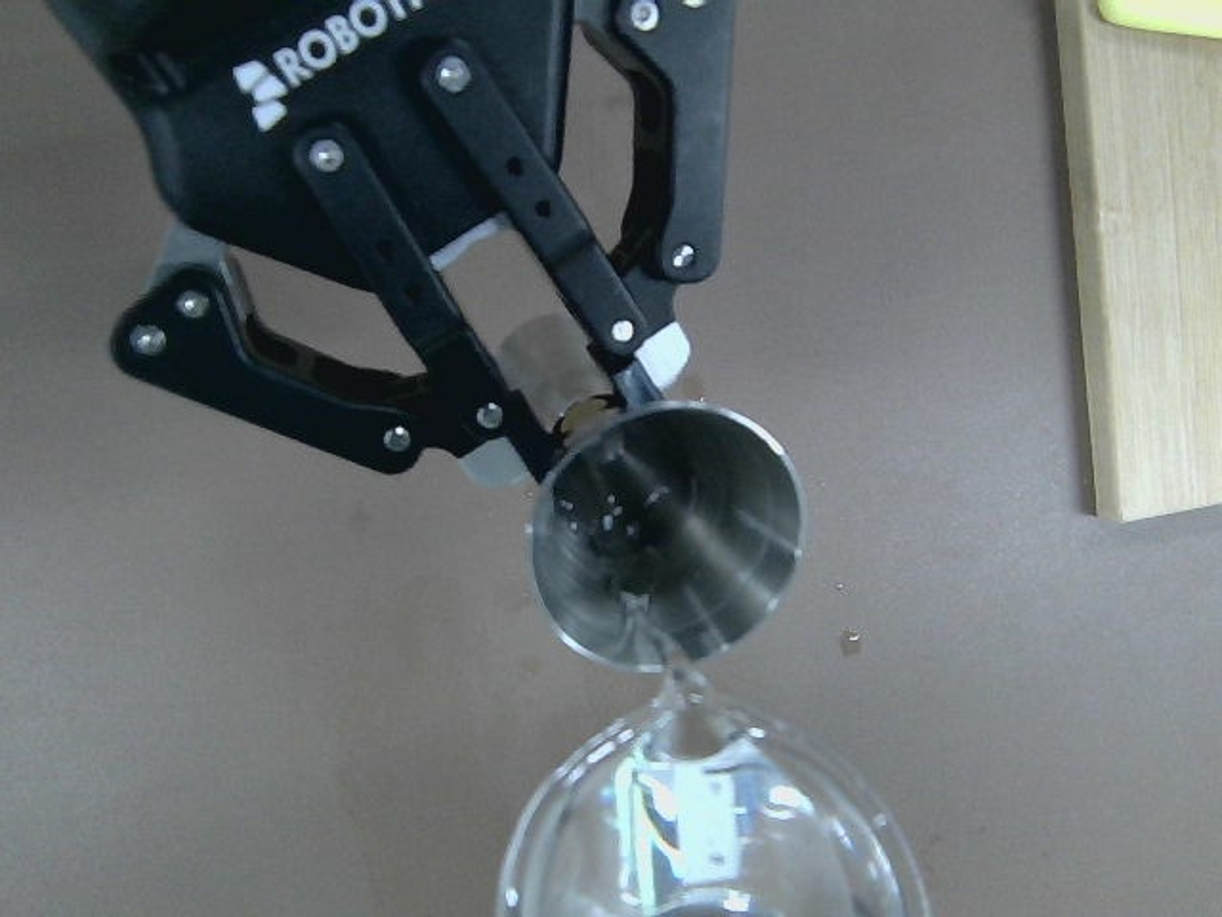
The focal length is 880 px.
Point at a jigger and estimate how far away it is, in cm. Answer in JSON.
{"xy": [669, 514], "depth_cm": 17.2}
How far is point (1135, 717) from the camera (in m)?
0.458
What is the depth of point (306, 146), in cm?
14.7
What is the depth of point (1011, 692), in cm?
44.4
